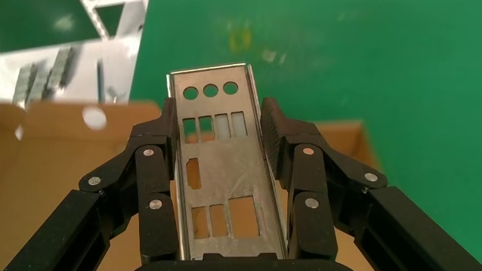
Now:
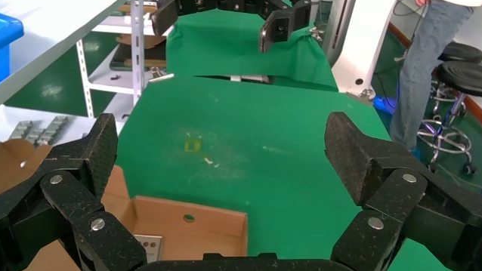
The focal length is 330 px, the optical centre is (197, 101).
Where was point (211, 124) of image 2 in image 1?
[255, 4]
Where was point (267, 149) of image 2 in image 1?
[348, 18]
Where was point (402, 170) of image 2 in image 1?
on the gripper
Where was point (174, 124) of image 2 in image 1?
[205, 18]
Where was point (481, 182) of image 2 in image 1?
out of view
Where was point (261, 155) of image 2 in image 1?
[341, 29]
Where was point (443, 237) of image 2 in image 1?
on the gripper
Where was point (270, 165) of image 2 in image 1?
[360, 39]
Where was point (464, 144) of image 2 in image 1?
out of view
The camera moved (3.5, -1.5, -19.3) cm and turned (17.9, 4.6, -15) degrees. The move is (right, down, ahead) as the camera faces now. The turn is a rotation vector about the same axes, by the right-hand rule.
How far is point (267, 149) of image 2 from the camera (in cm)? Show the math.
In image 1: (348, 18)
Lens distortion: small
With the camera's turn undone = (348, 18) rotated by (-17.9, -4.6, 15) degrees = (318, 159)
Shift in x = 318 - 267 = 51 px
Pixels from centre = 318 - 197 = 121 px
Depth = (focal length * move right - pixels from centre * move ahead) / shift = (330 * 3.5 - 121 * (-19.3)) / 51 = (1155 - (-2335.3)) / 51 = 3490.3 / 51 = 68.4 cm
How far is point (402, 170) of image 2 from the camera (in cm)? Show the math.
In image 1: it moves with the camera, so can't triangulate
Depth ≈ 10.6 cm
